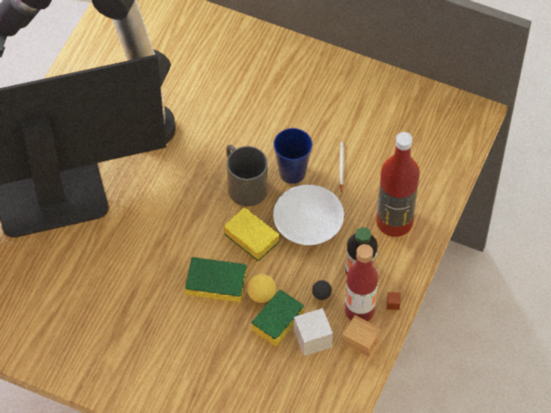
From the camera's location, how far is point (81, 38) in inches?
148.49

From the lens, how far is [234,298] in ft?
11.200

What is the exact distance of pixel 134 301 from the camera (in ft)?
11.246

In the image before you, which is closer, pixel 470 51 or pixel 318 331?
pixel 318 331

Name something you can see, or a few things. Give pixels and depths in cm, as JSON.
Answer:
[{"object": "ball", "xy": [321, 290], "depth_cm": 339.9}, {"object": "monitor", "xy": [73, 141], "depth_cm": 341.7}]

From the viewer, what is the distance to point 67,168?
3.489 meters

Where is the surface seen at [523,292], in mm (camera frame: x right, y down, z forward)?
(596, 206, 4140)

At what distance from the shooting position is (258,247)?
11.338 feet

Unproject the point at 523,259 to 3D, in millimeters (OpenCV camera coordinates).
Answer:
(603, 129, 4188)

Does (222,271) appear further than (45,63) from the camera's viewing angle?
No

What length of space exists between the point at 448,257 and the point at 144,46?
114.9cm

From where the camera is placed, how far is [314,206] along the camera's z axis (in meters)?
3.539

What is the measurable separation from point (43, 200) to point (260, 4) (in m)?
0.658

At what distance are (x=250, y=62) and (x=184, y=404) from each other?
0.823 m

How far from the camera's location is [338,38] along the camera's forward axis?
12.249ft

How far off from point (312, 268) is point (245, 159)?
267mm

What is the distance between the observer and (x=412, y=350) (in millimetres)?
4057

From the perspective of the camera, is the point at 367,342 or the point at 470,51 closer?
the point at 367,342
